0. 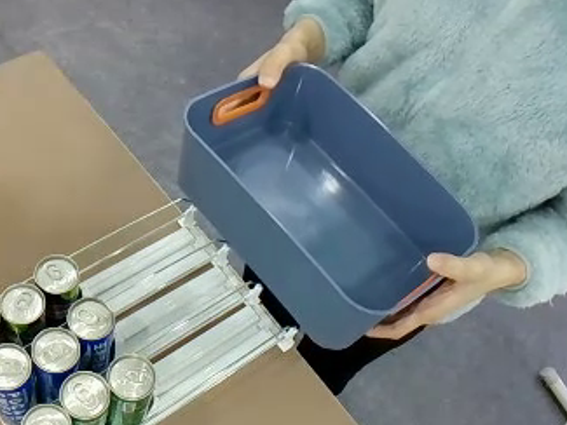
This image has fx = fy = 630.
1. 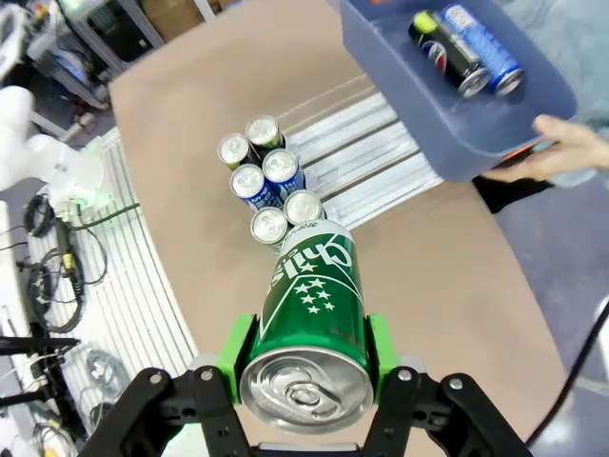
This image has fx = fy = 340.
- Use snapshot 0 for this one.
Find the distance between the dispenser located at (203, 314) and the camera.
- ~82.7 cm
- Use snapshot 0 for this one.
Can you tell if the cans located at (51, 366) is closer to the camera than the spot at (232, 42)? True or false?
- true
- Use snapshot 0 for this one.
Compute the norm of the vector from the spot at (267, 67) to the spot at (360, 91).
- ~16.4 cm
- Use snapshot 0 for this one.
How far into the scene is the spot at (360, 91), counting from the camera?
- ~78.5 cm
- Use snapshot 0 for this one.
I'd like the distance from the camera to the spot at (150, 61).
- ~236.7 cm
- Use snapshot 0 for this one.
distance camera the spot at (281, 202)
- ~70.0 cm
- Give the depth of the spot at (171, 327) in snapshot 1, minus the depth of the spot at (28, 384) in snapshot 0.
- 17.0 cm
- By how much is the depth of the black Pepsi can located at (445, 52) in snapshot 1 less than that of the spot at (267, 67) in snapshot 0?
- 32.9 cm
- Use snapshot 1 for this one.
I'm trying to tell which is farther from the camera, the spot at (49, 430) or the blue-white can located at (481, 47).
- the spot at (49, 430)
